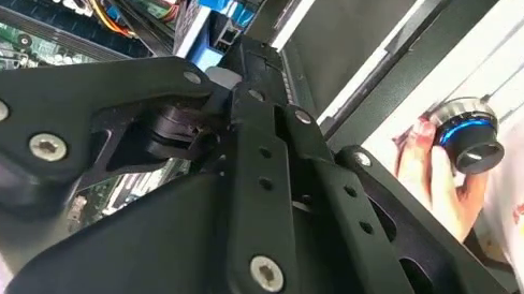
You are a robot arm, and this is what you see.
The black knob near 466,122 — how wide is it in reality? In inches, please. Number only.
2.4

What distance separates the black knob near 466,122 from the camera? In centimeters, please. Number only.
41.9

